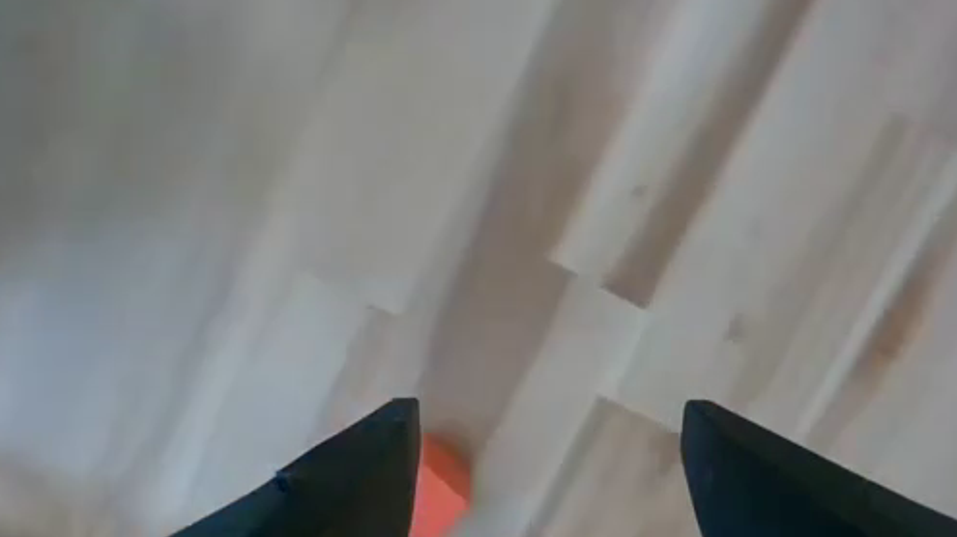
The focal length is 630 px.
Operator check: the red cube near (439, 491) left or right of TCP? Return JSON.
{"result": "left"}
